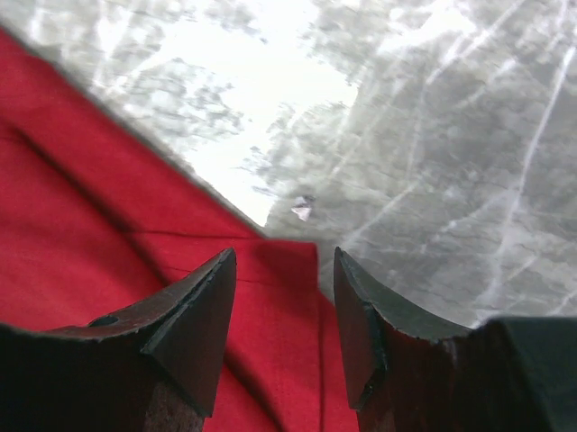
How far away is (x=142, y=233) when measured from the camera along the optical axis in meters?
0.18

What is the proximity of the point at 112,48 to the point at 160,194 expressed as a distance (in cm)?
7.2

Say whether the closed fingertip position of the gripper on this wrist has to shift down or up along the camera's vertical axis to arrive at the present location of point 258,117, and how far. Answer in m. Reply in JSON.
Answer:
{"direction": "up", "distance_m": 0.062}

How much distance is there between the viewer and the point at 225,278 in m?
0.13

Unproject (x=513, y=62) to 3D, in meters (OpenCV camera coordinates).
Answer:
(0.082, -0.058, 0.133)

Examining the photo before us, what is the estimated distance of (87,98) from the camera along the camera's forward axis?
17.3cm

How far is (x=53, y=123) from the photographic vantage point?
17.0cm

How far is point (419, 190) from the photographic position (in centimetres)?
15.3

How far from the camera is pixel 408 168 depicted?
0.15 metres

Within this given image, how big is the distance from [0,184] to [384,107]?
0.19m

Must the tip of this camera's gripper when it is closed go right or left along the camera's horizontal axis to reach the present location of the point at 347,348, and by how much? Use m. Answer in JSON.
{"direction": "right", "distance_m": 0.021}

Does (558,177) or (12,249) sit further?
(12,249)

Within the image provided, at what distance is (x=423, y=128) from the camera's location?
146 mm

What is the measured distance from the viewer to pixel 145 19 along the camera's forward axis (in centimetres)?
15.8

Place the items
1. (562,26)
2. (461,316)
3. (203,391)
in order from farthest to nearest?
(461,316) → (562,26) → (203,391)

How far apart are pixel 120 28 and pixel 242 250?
11.7cm

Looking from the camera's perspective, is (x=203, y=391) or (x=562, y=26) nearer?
(x=203, y=391)

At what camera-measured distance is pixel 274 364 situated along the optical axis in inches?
7.02

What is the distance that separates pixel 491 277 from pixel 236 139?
131mm

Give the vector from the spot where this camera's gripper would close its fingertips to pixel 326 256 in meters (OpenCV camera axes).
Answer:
(0.020, 0.001, 0.021)

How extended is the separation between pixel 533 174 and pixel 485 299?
0.192 ft

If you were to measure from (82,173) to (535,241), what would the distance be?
213 millimetres

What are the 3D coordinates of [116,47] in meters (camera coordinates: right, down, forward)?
(-0.084, -0.078, 0.164)

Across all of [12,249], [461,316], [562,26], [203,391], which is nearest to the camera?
[203,391]

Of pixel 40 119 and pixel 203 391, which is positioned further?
pixel 40 119

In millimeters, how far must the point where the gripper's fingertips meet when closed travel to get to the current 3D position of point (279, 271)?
23

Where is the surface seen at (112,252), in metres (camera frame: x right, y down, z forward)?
(-0.093, 0.019, 0.178)
